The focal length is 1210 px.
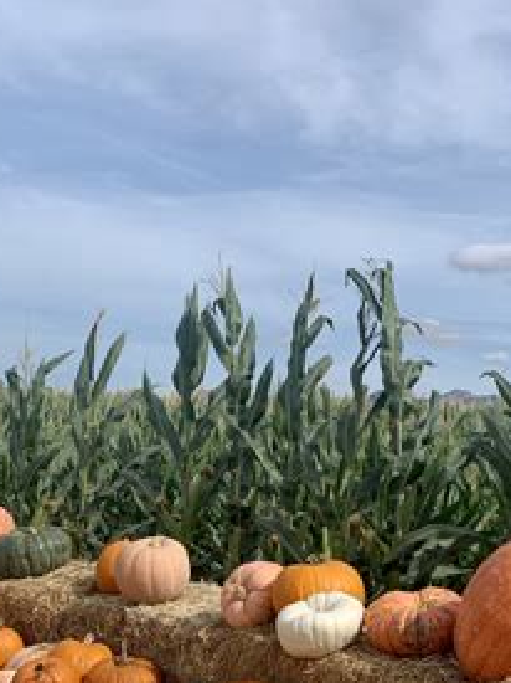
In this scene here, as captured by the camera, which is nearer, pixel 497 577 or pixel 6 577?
pixel 497 577

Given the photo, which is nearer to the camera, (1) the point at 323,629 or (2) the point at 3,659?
(1) the point at 323,629

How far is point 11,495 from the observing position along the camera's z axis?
33.1 ft

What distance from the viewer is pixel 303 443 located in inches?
266

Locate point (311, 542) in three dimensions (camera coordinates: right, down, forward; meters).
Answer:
(0.31, 1.12, 6.63)

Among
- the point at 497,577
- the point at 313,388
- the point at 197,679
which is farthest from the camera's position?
the point at 313,388

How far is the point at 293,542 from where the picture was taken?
255 inches

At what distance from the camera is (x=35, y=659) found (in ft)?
19.5

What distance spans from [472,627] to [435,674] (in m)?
0.31

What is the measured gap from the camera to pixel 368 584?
6.26 m

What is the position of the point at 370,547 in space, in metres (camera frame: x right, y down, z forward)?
(0.60, 1.08, 6.23)

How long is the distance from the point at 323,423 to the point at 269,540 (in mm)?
839

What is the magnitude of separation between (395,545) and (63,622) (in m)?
1.88

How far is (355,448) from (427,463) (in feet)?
1.28

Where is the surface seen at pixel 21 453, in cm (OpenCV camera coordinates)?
(-176, 86, 926)

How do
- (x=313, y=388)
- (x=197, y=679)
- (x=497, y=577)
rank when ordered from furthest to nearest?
1. (x=313, y=388)
2. (x=197, y=679)
3. (x=497, y=577)

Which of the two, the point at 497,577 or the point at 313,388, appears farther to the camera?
the point at 313,388

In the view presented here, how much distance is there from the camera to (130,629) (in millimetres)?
6042

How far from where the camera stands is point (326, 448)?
6.89 metres

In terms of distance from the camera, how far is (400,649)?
4725 millimetres

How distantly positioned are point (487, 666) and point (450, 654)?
0.43 metres

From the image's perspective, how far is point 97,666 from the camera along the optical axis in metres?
5.77

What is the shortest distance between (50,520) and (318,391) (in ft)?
9.25
